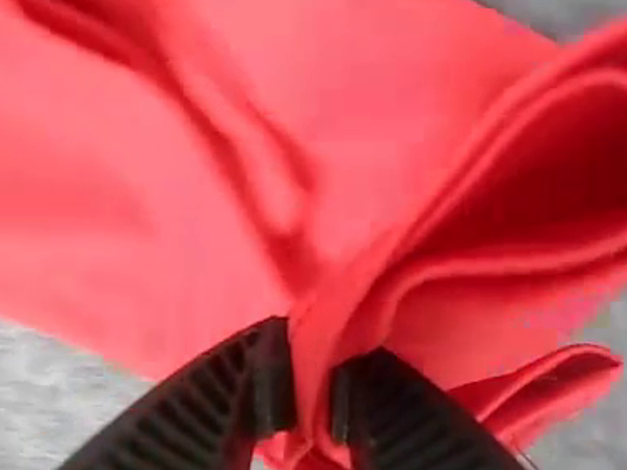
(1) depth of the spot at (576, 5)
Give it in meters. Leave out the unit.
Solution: 0.170
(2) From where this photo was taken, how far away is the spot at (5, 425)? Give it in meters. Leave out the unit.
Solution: 0.239
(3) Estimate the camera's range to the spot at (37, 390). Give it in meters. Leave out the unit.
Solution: 0.232
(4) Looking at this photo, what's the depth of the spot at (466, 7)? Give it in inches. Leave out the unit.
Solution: 6.6
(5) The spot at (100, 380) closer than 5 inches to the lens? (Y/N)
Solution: N
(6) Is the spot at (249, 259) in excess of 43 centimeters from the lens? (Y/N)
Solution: N
